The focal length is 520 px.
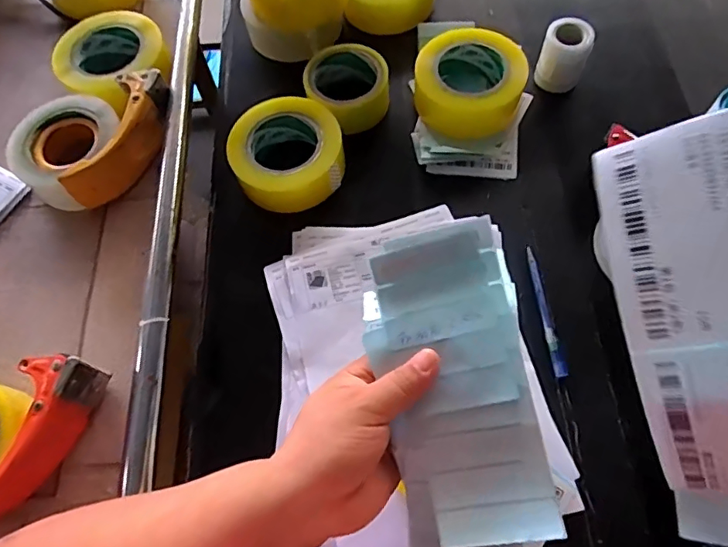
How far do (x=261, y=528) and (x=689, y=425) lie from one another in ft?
0.749

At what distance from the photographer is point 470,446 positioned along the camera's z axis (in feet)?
1.044

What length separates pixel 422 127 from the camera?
1.990 feet

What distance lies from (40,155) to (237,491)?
1.450 feet

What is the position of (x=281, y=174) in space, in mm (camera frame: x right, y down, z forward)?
(-87, -104, 544)

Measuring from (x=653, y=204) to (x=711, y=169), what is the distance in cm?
2.5

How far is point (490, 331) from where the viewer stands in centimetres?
32.5

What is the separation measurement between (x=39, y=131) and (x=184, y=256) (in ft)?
0.640

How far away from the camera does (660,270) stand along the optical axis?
0.235 metres

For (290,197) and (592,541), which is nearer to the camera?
(592,541)

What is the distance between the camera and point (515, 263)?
0.527 metres

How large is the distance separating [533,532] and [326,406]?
0.459ft

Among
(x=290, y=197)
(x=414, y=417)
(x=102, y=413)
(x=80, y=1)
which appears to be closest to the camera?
(x=414, y=417)

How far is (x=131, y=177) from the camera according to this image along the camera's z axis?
0.561m

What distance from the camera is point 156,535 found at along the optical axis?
0.288 meters

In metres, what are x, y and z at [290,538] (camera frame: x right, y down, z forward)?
(-0.042, 0.151, 0.295)

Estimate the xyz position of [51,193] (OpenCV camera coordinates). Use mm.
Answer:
(-339, -87, 556)

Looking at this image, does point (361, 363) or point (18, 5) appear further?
point (18, 5)

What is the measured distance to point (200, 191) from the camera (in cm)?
65.6

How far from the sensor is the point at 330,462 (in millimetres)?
293

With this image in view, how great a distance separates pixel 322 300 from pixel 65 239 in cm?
28.0

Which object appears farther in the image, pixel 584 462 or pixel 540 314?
pixel 540 314

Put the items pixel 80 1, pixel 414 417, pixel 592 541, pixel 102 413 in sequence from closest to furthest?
pixel 414 417 → pixel 592 541 → pixel 102 413 → pixel 80 1
